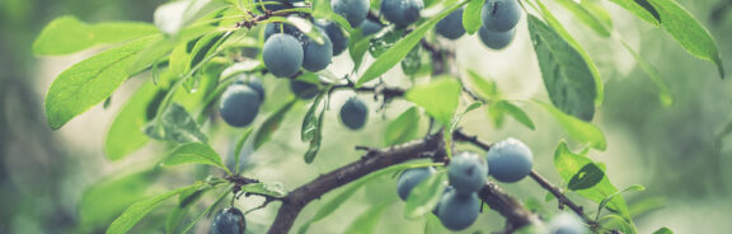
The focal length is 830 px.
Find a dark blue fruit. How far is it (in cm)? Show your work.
Pixel: (458, 210)
Opposite edges: (437, 215), (479, 205)
Size in pixels = sqrt((479 - 437)**2 + (215 - 205)**2) = 43 px
Physical size ~ 1.1 cm
Distance = focal length * physical size / size in pixels = 830 * 1.1 / 43 = 21.2 cm
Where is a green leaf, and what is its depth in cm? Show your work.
Pixel: (87, 34)
Opposite edges: (33, 42), (156, 28)
Size in pixels = sqrt((156 - 33)**2 + (42 - 28)**2) = 124 px
Physical size ~ 3.5 cm
Distance = focal length * physical size / size in pixels = 830 * 3.5 / 124 = 23.4 cm
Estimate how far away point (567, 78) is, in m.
0.202
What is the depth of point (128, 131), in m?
0.294
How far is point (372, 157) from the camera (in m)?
0.254
